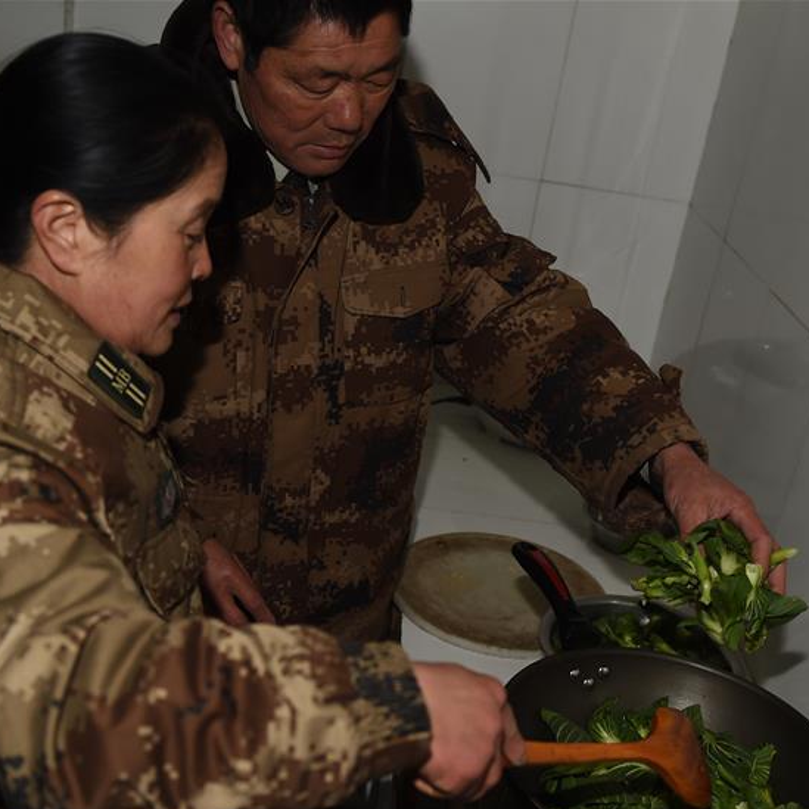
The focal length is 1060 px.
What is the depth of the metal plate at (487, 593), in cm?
180.7
